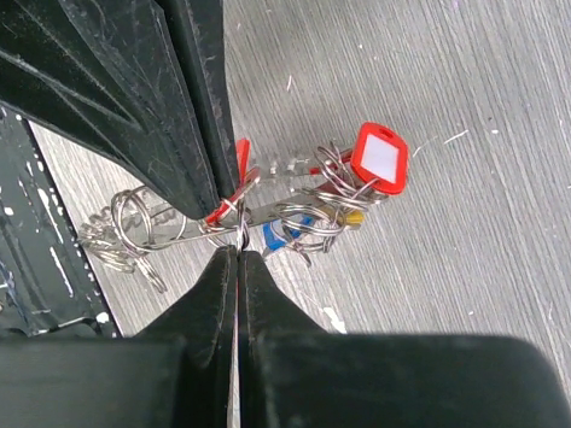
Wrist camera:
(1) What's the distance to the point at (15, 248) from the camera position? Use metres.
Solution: Roughly 0.325 metres.
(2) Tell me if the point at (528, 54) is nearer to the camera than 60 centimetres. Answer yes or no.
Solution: yes
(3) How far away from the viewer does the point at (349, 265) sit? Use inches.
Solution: Close to 13.1 inches.
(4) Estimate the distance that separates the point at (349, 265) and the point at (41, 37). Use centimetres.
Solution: Straight line: 26.1 centimetres.
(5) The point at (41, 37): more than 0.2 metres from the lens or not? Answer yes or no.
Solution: no
